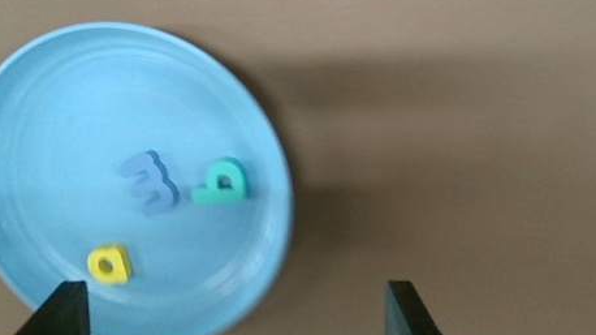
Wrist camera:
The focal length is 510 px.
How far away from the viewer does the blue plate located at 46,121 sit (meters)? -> 0.301 m
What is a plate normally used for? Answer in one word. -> Eating
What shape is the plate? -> Round, like a circle
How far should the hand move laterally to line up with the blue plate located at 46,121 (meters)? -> 0.124 m left
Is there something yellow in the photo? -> Yes, there is.
